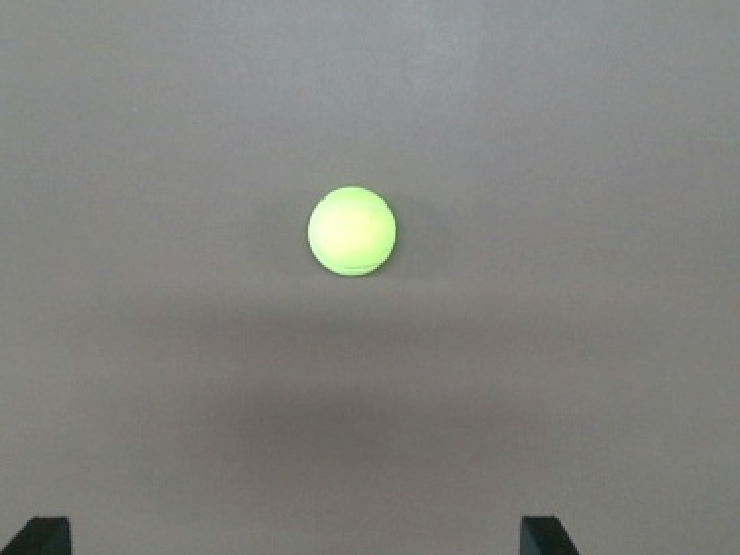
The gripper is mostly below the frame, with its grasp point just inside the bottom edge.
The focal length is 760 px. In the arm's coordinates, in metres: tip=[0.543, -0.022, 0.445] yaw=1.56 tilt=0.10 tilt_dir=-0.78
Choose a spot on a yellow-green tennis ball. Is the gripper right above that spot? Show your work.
Yellow-green tennis ball: pixel (352, 230)
Where the gripper would land: (372, 239)
Error right in the image ≈ -0.015 m
Error up in the image ≈ 0.008 m
Image right, in the arm's axes = (cos(yaw), sin(yaw)) = (cos(1.56), sin(1.56)) = (0.011, 1.000)
Image up, in the arm's axes = (-sin(yaw), cos(yaw)) = (-1.000, 0.011)
Move = error right × image right + error up × image up = -0.015 × (0.011, 1.000) + 0.008 × (-1.000, 0.011) = (-0.008, -0.015) m
Target = tip + move = (0.543, -0.022) + (-0.008, -0.015) = (0.535, -0.037) m
Distance to move = √((-0.008)² + (-0.015)²) = 0.017 m
Lined up (within 0.02 m)? 0.017 < 0.02, so yes
